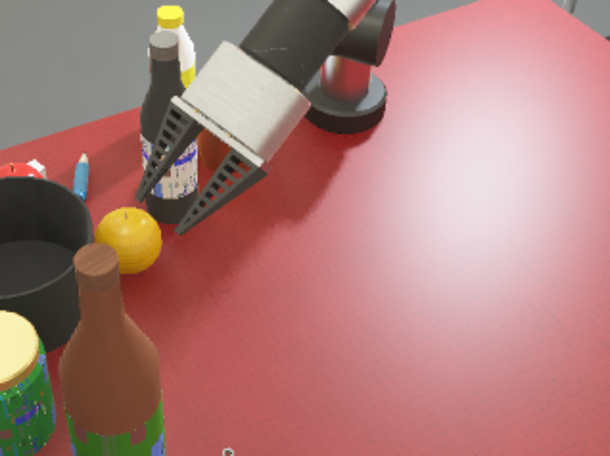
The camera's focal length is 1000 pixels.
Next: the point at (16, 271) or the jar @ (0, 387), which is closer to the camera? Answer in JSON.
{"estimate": "jar @ (0, 387)"}
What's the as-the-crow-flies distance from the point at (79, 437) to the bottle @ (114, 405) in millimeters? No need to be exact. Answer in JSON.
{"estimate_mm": 62}
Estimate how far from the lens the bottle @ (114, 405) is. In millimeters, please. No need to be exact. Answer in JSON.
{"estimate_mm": 727}
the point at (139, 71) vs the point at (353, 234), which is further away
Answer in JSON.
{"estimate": "point at (139, 71)"}
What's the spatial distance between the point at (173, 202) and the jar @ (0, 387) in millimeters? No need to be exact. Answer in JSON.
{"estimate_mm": 338}
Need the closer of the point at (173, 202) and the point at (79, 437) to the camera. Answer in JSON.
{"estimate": "point at (79, 437)"}
